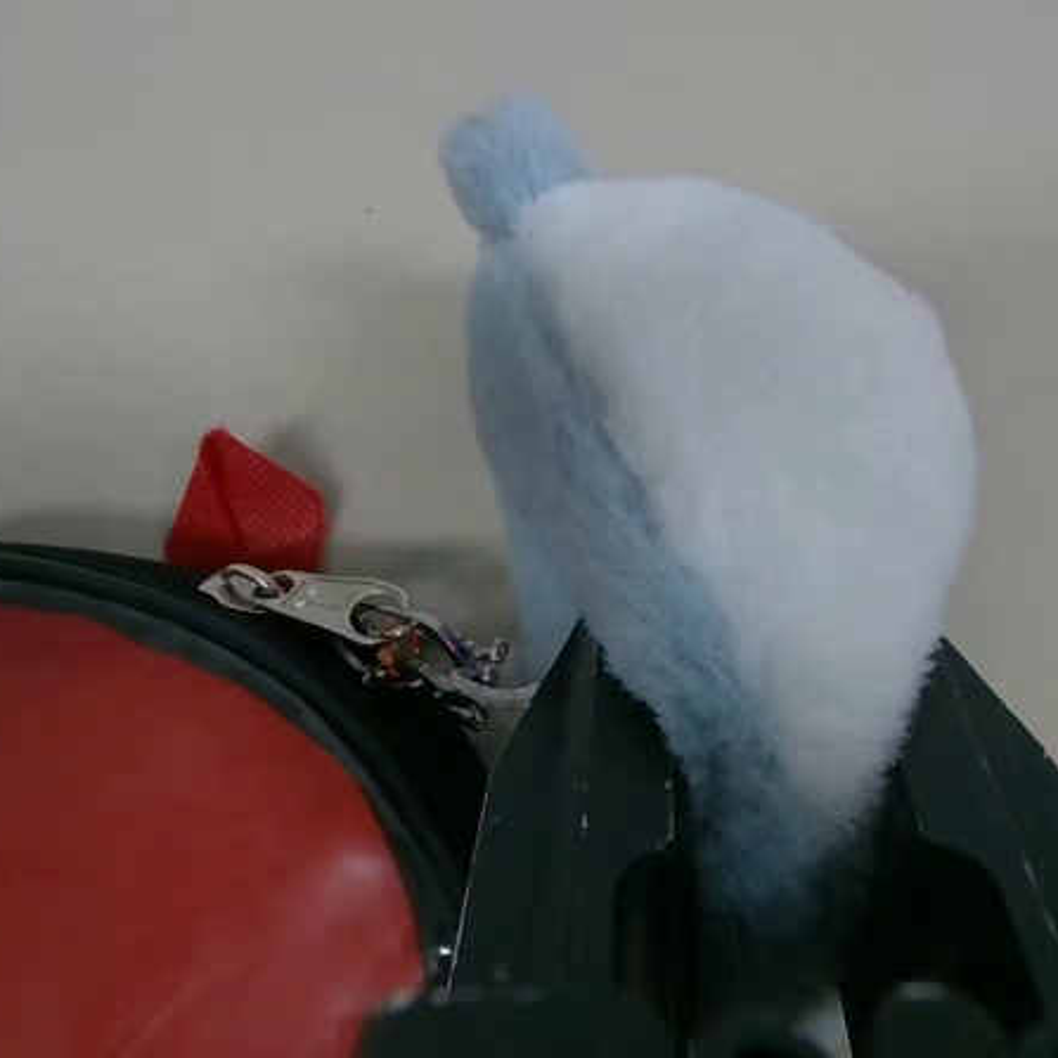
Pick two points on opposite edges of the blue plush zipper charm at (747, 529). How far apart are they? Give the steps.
True size ≈ 5.7 cm
Edge pixels: (669, 179), (839, 939)
Size in the image = √((839 − 669)² + (939 − 179)²) = 779 px
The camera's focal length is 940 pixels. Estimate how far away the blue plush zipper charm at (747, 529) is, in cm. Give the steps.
Depth = focal length × true size / size in the image = 940 × 5.7 / 779 = 6.9 cm
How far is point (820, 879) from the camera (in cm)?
6.3
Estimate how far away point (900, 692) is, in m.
0.064
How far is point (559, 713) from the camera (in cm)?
6.5
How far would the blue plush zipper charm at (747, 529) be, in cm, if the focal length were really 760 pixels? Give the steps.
Depth = focal length × true size / size in the image = 760 × 5.7 / 779 = 5.6 cm
